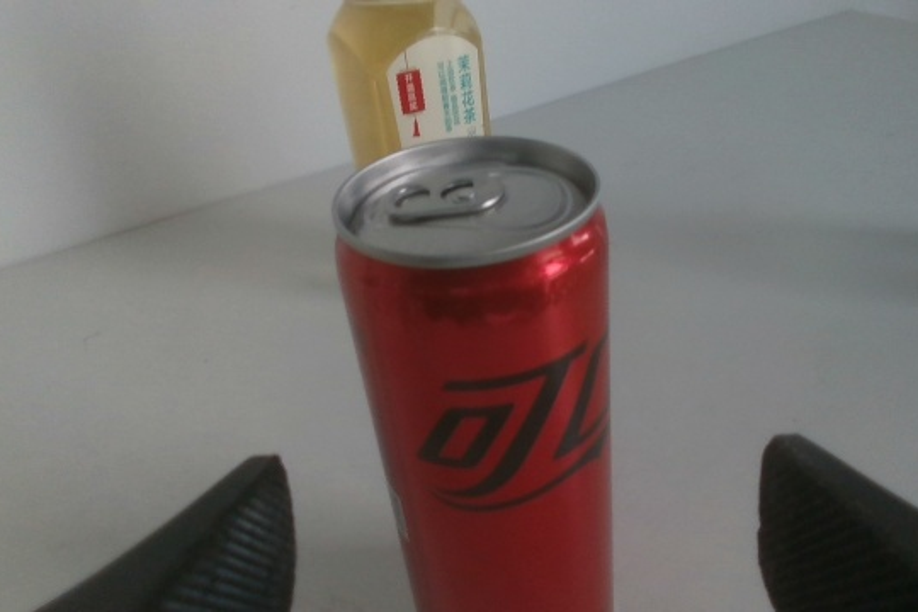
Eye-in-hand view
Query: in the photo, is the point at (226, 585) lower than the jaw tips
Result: Yes
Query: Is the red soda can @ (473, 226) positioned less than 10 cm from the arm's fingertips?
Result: Yes
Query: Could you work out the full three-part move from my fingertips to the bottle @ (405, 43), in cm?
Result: 4.5 cm left, 5.9 cm up, 24.0 cm forward
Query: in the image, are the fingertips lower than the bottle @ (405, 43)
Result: Yes
